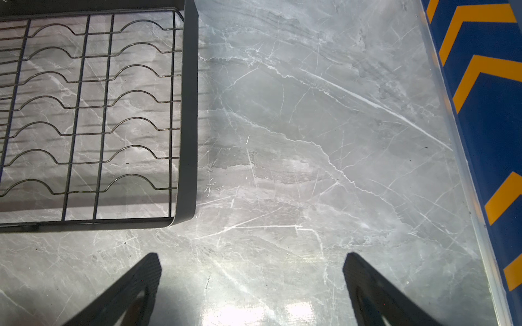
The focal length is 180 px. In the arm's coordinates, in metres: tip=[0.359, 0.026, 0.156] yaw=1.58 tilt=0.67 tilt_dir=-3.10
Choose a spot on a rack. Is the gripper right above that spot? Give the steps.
Rack: at (98, 72)
Where the gripper would land: (259, 225)
Gap right in the picture ≈ -0.236 m
Gap up in the picture ≈ 0.197 m
Picture right, in the arm's axes = (cos(yaw), sin(yaw)) = (cos(1.58), sin(1.58)) = (-0.009, 1.000)
Picture up, in the arm's axes = (-sin(yaw), cos(yaw)) = (-1.000, -0.009)
Move = gap right × picture right + gap up × picture up = -0.236 × (-0.009, 1.000) + 0.197 × (-1.000, -0.009) = (-0.195, -0.238) m
Goal = tip + move = (0.359, 0.026) + (-0.195, -0.238) = (0.164, -0.212) m
Distance to move = √((-0.195)² + (-0.238)²) = 0.308 m
Lined up (within 0.02 m)? 0.308 ≥ 0.02, so no
